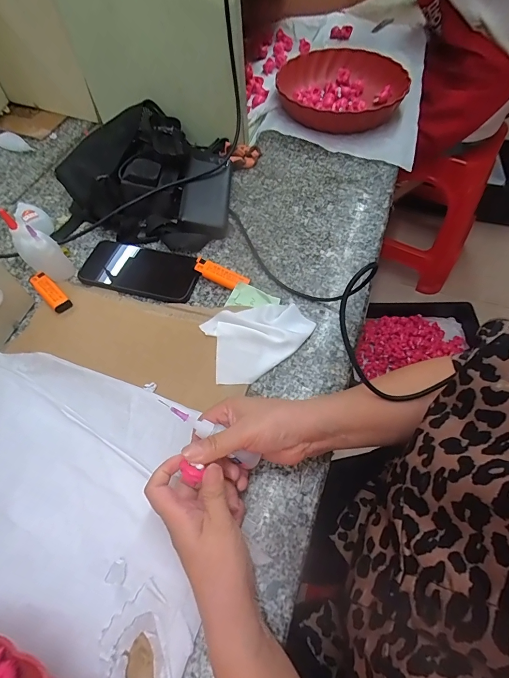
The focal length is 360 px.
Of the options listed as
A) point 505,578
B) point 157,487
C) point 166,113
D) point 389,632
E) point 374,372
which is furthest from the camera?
point 374,372

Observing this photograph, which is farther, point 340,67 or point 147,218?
point 340,67

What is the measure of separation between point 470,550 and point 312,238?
43.7cm

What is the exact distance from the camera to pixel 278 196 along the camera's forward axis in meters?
0.60

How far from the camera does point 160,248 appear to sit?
544 millimetres

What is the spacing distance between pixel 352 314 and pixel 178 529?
1.051 ft

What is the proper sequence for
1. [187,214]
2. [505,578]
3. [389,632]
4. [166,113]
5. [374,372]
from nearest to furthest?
[505,578] → [389,632] → [187,214] → [166,113] → [374,372]

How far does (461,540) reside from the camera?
0.21m

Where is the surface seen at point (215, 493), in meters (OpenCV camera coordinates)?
(-0.033, 0.131, 0.300)

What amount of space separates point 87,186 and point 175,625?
558mm

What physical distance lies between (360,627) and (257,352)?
0.27 meters

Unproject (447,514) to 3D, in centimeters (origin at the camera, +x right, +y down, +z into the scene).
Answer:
(12.0, 11.0, 22.2)

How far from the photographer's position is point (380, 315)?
1303 millimetres

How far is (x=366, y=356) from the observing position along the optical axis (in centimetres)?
124.9

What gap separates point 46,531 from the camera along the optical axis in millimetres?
327

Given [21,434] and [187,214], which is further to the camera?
[187,214]

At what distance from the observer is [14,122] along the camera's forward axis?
73.6 centimetres

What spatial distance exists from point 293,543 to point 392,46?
3.898 ft

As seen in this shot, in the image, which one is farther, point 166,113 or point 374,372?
point 374,372

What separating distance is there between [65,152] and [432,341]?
115.9 centimetres

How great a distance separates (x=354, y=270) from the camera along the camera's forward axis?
19.93 inches

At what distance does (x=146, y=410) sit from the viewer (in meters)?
0.39

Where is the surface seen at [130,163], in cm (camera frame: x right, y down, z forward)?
(-18.8, -26.6, 54.0)
